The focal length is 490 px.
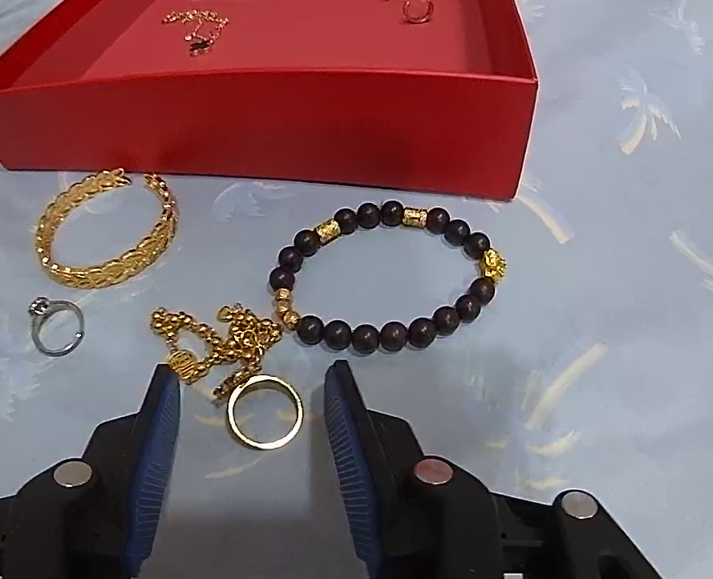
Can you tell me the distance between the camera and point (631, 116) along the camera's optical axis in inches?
7.70

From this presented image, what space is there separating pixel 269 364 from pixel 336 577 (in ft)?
0.208

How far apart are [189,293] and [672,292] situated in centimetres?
16.4

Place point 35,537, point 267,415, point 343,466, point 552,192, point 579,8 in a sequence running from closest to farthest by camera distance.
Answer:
point 35,537, point 343,466, point 267,415, point 552,192, point 579,8

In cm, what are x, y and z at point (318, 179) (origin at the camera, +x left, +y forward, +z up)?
(1.3, 17.7, 4.0)

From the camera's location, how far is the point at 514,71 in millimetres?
163

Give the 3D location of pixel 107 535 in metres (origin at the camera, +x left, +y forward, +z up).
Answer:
(0.038, 0.065, -0.041)

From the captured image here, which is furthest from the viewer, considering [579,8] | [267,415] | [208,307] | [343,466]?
[579,8]

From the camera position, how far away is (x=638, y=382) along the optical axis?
0.130 m

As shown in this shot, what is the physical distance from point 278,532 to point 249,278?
80mm

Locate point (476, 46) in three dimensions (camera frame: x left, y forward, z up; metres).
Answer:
(-0.067, 0.230, 0.122)

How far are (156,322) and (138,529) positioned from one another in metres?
0.086

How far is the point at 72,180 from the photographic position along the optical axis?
0.191m

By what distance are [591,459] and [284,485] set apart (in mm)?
83

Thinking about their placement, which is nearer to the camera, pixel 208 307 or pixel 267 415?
pixel 267 415

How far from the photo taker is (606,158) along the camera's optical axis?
0.600 feet

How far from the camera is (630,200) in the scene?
0.170 meters

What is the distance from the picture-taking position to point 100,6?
247 millimetres

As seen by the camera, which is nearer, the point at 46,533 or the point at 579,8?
the point at 46,533

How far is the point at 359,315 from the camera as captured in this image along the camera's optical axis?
148mm

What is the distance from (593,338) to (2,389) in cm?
19.2

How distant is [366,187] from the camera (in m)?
0.177
